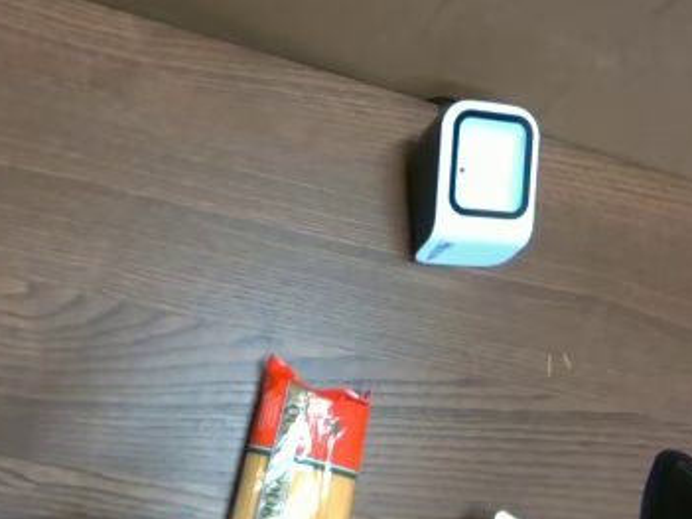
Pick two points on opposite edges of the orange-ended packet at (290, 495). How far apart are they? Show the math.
Real size ≈ 8.2 cm
Edge pixels: (239, 483), (350, 511)
Size in pixels = √((350 - 239)² + (511 - 483)²) = 114 px
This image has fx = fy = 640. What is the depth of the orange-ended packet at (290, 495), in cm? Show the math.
Distance = focal length · real size / size in pixels = 640 · 8.2 / 114 = 46.0 cm
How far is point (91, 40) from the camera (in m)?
0.55
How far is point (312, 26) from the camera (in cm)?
55.0
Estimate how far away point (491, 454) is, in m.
0.53
